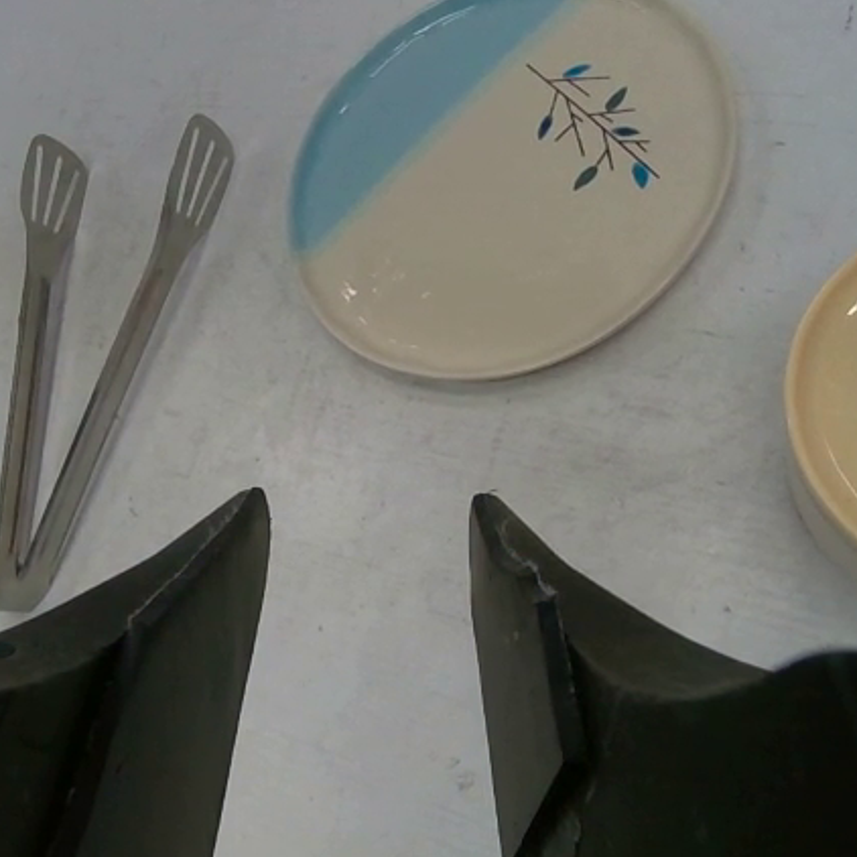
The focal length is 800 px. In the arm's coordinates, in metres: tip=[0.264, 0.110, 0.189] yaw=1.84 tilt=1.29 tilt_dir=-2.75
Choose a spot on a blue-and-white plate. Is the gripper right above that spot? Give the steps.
Blue-and-white plate: at (510, 177)
Spot straight below the gripper: (572, 622)
Error right in the picture ≈ -0.010 m
Error up in the picture ≈ 0.195 m
Picture right, in the arm's axes = (cos(yaw), sin(yaw)) = (cos(1.84), sin(1.84)) = (-0.266, 0.964)
Picture up, in the arm's axes = (-sin(yaw), cos(yaw)) = (-0.964, -0.266)
Move = error right × picture right + error up × picture up = -0.010 × (-0.266, 0.964) + 0.195 × (-0.964, -0.266) = (-0.185, -0.062) m
New position = tip + move = (0.264, 0.110) + (-0.185, -0.062) = (0.079, 0.048) m
Length of the move = √((-0.185)² + (-0.062)²) = 0.195 m
Lined up (within 0.02 m)? 0.195 ≥ 0.02, so no
